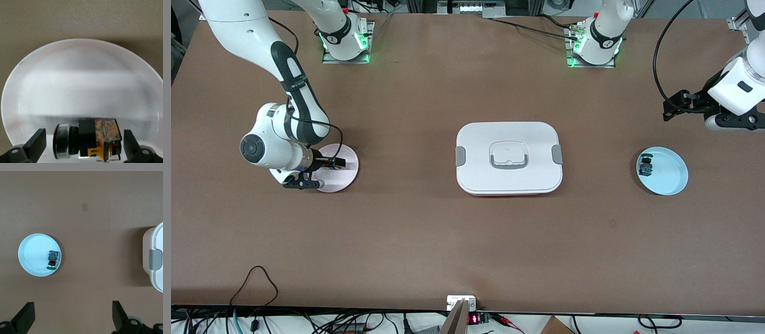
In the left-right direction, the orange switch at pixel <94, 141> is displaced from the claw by 0.4 in to the right.
